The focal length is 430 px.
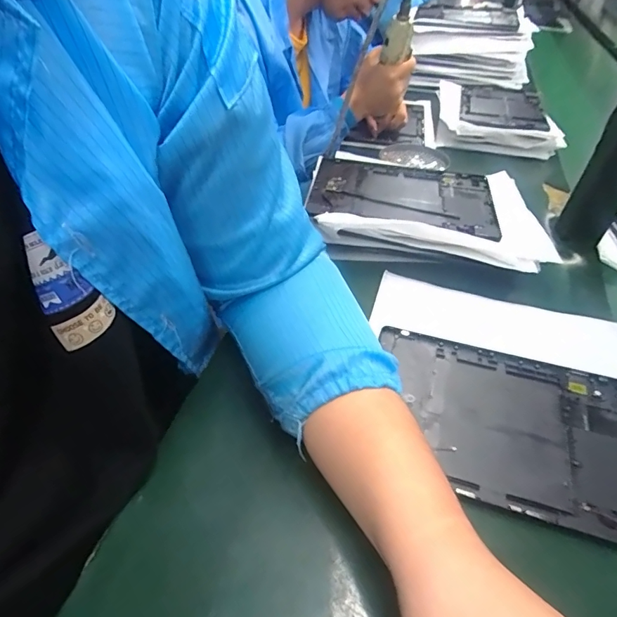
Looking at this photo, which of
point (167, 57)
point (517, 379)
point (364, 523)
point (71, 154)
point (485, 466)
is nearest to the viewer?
point (71, 154)

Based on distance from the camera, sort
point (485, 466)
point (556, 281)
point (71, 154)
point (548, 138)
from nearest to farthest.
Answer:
1. point (71, 154)
2. point (485, 466)
3. point (556, 281)
4. point (548, 138)

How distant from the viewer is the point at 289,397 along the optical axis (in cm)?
32.3

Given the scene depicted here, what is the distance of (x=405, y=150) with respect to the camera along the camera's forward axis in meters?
0.76

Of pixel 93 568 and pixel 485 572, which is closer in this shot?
pixel 485 572

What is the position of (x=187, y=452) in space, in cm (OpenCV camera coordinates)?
(-9.8, 11.7, 34.9)

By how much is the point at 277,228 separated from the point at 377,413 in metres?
0.16

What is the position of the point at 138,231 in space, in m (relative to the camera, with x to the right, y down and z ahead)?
(-0.096, -0.044, 0.244)

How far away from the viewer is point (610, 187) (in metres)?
0.59

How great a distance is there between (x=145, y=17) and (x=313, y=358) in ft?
0.74

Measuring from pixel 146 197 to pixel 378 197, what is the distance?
1.277 feet

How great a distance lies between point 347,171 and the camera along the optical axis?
2.012 feet

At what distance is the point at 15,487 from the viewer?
269mm

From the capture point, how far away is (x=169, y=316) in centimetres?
31.1

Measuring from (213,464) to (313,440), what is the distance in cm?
9.2

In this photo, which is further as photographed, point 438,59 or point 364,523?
point 438,59

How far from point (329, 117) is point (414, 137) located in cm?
21.1

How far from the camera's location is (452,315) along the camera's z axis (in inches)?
20.93

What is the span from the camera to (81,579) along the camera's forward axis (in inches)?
10.91

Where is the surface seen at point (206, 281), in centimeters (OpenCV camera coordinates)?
(-8.3, -2.2, 34.8)

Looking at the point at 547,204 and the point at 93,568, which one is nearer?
the point at 93,568

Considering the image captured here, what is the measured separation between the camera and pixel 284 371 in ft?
1.10

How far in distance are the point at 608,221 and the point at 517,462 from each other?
46.3 cm
